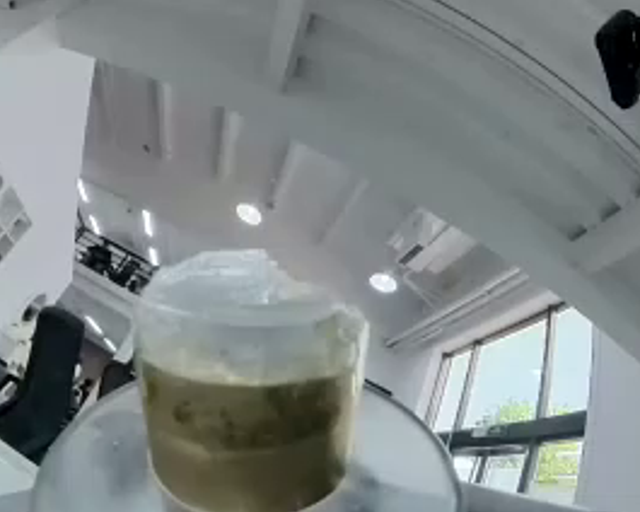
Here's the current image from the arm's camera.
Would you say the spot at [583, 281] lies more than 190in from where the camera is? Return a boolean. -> False
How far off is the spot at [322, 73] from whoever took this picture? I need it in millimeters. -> Close to 1803mm.
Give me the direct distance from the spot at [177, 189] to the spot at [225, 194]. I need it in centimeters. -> roughly 104.9cm
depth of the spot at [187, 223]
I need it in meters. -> About 7.196m.
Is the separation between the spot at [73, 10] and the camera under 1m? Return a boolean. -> False
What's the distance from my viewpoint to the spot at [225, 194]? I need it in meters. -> Estimated at 7.713m.
